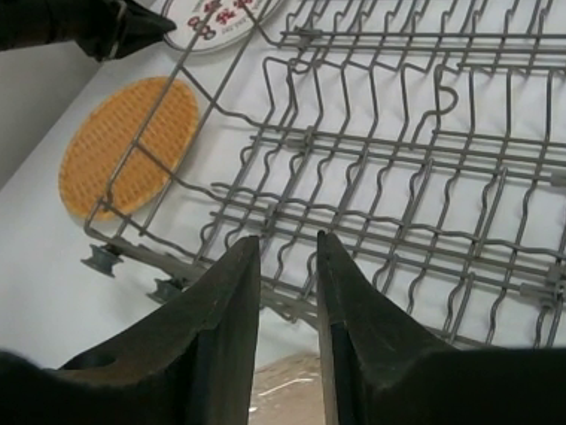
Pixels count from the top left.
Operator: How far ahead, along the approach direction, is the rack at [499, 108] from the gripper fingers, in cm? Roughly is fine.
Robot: Approx. 26 cm.
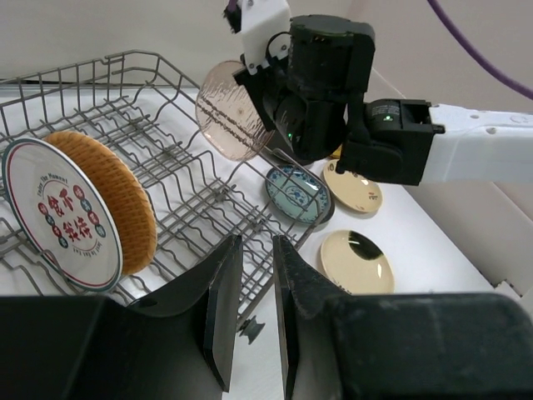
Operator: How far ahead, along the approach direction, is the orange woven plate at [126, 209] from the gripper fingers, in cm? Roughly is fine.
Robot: Approx. 12 cm.
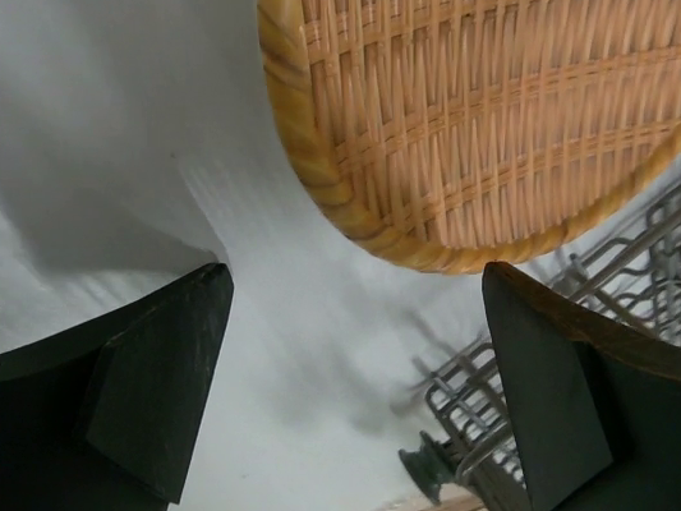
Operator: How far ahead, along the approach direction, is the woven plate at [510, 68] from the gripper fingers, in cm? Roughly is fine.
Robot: Approx. 4 cm.
